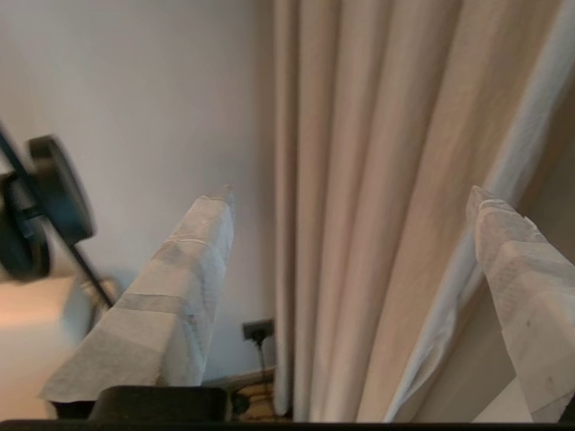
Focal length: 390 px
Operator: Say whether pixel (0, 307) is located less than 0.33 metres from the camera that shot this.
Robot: Nope
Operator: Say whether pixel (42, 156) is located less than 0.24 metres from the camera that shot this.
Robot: Nope
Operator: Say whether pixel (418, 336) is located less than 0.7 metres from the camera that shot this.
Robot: Yep
